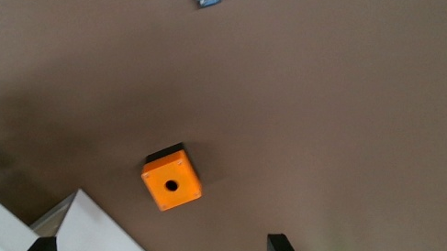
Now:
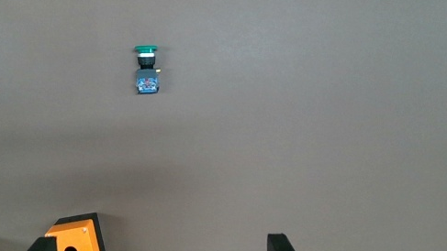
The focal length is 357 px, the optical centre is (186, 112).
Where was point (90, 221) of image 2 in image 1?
[181, 152]
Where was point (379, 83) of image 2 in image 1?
out of view
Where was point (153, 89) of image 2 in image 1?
out of view
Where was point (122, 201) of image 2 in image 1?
[207, 125]
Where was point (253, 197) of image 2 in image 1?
[344, 91]
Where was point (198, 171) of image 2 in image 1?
[281, 77]
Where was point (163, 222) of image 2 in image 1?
[253, 136]
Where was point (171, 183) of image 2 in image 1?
[253, 96]
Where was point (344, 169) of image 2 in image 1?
[445, 39]
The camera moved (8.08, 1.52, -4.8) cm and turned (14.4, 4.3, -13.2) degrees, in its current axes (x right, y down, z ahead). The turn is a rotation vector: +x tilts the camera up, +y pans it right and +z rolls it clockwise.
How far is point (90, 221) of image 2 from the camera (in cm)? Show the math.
Match in image 1: (181, 152)
Lens distortion: small
With the camera's turn undone = (181, 152) rotated by (-14.4, -4.3, 13.2) degrees = (133, 242)
Disparity in x = 133 - 90 = 43 px
Pixels from centre = 133 - 186 = -53 px
Depth = (focal length · move right - pixels from centre · move ahead) / disparity = (357 · 8.08 - (-53) · (-4.8)) / 43 = (2884.56 - 254.4) / 43 = 2630.16 / 43 = 61.2 cm
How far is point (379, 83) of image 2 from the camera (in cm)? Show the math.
Match in image 1: out of view, so can't triangulate
Depth by eye ≈ 60.9 cm
